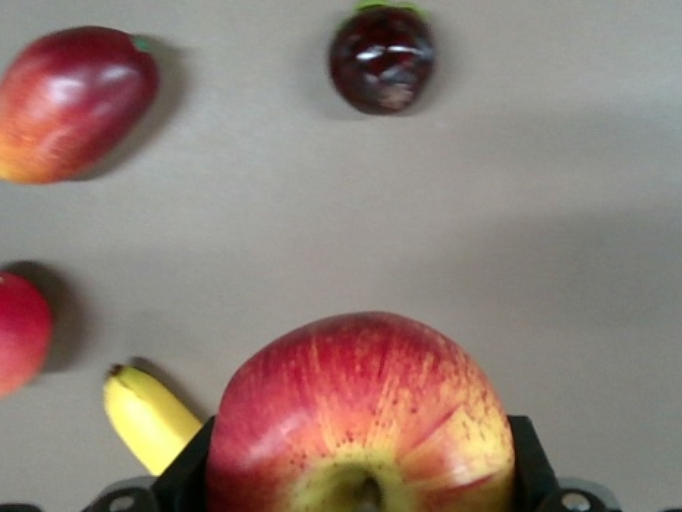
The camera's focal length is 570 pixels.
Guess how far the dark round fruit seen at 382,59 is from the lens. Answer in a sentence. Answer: In this image, the depth of the dark round fruit seen at 382,59 is roughly 29.9 centimetres.
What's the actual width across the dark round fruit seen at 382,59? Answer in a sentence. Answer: From the image, the width of the dark round fruit seen at 382,59 is estimated at 5.5 centimetres.
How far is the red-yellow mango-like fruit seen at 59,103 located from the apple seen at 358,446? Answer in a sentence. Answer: The Euclidean distance from the red-yellow mango-like fruit seen at 59,103 to the apple measures 28.1 centimetres.
